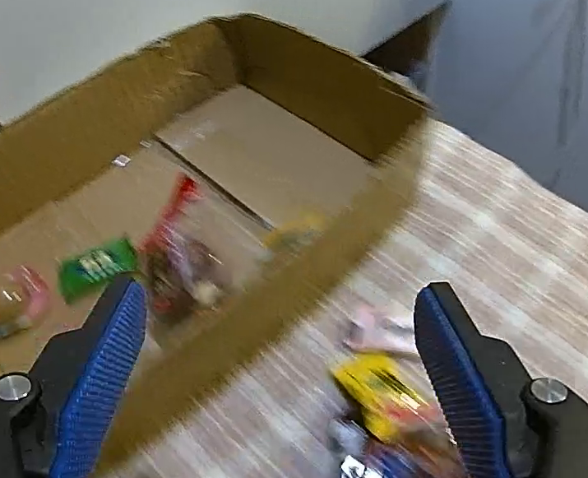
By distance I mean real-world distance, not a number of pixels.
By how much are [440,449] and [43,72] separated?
0.339m

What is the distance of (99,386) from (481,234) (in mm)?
230

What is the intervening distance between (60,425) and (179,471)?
14.9 centimetres

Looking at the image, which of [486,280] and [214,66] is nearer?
[486,280]

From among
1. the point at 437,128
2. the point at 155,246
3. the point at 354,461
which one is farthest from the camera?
the point at 437,128

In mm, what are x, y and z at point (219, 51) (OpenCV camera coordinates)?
(-50, -127, 327)

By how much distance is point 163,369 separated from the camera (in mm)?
177

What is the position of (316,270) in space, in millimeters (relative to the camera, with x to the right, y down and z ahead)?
(10, 14, 227)

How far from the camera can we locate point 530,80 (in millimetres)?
658

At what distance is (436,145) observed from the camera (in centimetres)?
31.1

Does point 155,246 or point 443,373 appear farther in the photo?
point 155,246

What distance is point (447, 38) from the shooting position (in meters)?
0.727

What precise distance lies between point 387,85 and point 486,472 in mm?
220

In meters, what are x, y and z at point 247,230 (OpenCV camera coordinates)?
(-0.025, -0.004, 0.277)

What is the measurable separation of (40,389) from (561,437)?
0.085m

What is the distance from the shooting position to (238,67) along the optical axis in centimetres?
34.3

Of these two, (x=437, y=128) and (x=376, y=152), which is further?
(x=437, y=128)

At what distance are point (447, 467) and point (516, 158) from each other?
699mm

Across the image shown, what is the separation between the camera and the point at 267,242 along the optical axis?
10.57 inches

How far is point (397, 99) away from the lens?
0.256 m

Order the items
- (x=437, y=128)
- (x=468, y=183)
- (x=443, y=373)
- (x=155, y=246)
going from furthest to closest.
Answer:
(x=437, y=128) > (x=468, y=183) > (x=155, y=246) > (x=443, y=373)

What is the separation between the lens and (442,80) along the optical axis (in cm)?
78.9

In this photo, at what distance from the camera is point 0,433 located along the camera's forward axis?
65 millimetres
